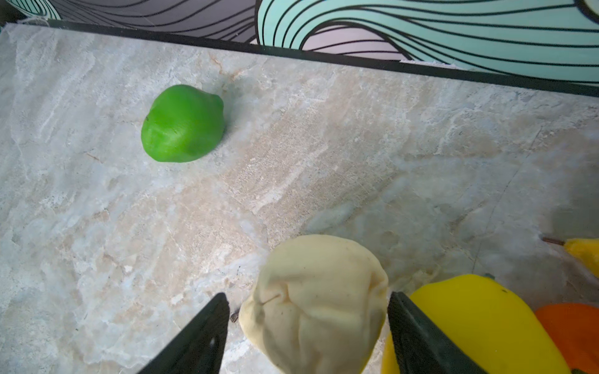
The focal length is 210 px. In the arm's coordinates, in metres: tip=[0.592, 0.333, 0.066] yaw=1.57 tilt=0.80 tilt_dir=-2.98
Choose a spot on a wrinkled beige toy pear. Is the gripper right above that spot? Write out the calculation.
Wrinkled beige toy pear: pixel (318, 278)
Going straight down, the gripper lands at: (306, 304)
Error right in the picture ≈ 0.006 m
Error up in the picture ≈ 0.011 m
Picture right, in the arm's axes = (cos(yaw), sin(yaw)) = (cos(1.57), sin(1.57)) = (0.001, 1.000)
Picture up, in the arm's axes = (-sin(yaw), cos(yaw)) = (-1.000, 0.001)
Move = error right × picture right + error up × picture up = 0.006 × (0.001, 1.000) + 0.011 × (-1.000, 0.001) = (-0.011, 0.006) m
Target = tip + move = (0.592, 0.333) + (-0.011, 0.006) = (0.581, 0.339) m
Distance to move = √((-0.011)² + 0.006²) = 0.013 m
Lined up (within 0.02 m)? 0.013 < 0.02, so yes
